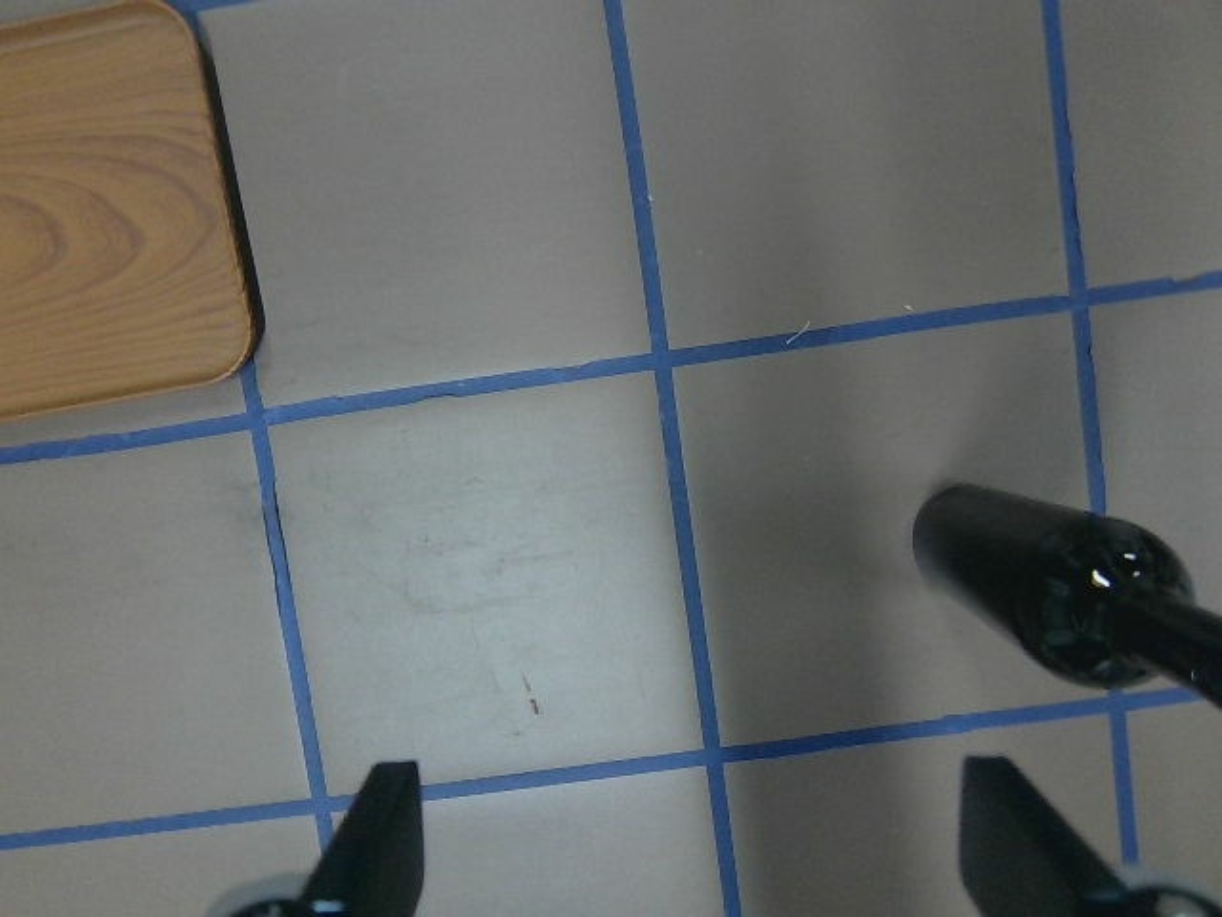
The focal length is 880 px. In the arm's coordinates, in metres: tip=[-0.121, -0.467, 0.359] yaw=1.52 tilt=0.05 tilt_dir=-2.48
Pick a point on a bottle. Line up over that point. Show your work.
Bottle: at (1083, 587)
Where the gripper would land: (657, 516)
Error right in the image ≈ 0.168 m
Error up in the image ≈ -0.007 m
Image right, in the arm's axes = (cos(yaw), sin(yaw)) = (cos(1.52), sin(1.52)) = (0.051, 0.999)
Image up, in the arm's axes = (-sin(yaw), cos(yaw)) = (-0.999, 0.051)
Move = error right * image right + error up * image up = 0.168 * (0.051, 0.999) + (-0.007) * (-0.999, 0.051) = (0.016, 0.167) m
New position = tip + move = (-0.121, -0.467) + (0.016, 0.167) = (-0.105, -0.300) m
Distance to move = sqrt(0.016^2 + 0.167^2) = 0.168 m
Lined up before moving (within 0.02 m)? 0.168 >= 0.02, so no
